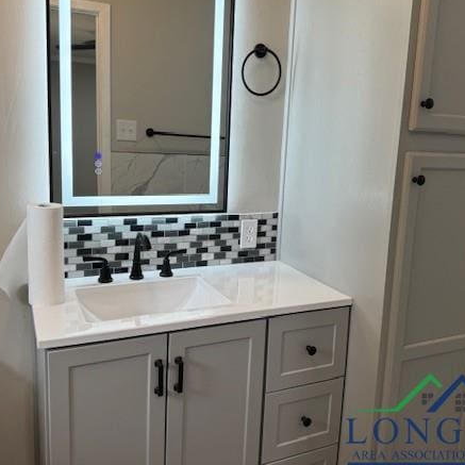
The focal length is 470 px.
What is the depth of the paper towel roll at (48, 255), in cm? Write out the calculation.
Edge pixels: (44, 203), (47, 305)
Physical span ≈ 29.2 cm
Span in the image = √((47 − 44)² + (305 − 203)²) = 102 px
Distance from the camera = focal length × physical span ÷ span in the image = 470 × 29.2 ÷ 102 = 134.5 cm
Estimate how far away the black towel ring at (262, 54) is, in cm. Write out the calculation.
Edge pixels: (260, 42), (260, 97)
Physical span ≈ 20.5 cm
Span in the image = 97 − 42 = 55 px
Distance from the camera = focal length × physical span ÷ span in the image = 470 × 20.5 ÷ 55 = 175.2 cm
